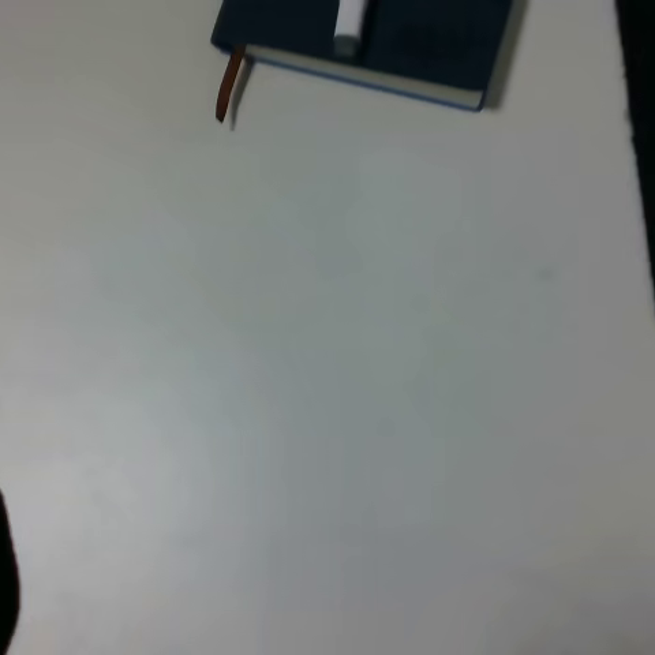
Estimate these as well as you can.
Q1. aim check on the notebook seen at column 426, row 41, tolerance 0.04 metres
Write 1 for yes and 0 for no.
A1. 0

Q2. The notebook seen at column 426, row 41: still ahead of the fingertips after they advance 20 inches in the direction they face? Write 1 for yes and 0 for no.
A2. 0

